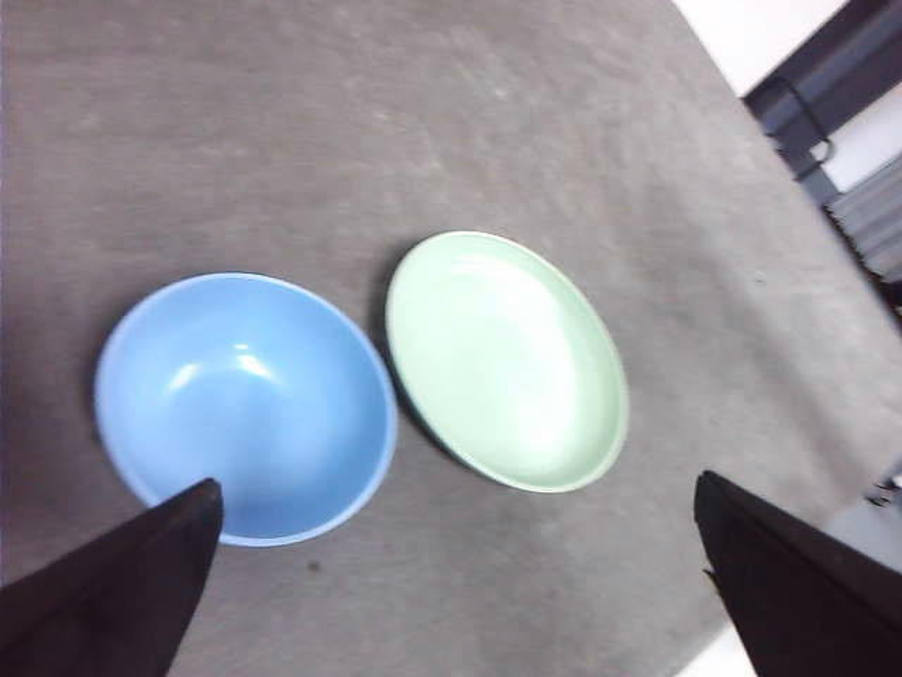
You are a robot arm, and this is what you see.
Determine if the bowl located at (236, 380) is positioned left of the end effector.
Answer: yep
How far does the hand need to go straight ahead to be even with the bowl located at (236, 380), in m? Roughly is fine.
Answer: 0.22 m
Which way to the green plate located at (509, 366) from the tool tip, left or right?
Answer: right
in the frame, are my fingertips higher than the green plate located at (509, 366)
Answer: nope
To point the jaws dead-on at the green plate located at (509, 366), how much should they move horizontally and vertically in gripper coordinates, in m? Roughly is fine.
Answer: right 0.03 m; down 0.11 m
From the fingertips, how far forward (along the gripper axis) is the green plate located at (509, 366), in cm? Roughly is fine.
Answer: 32 cm
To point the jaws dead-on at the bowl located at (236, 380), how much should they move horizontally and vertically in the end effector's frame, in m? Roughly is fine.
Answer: left 0.12 m; down 0.07 m
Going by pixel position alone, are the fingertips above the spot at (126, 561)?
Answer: yep
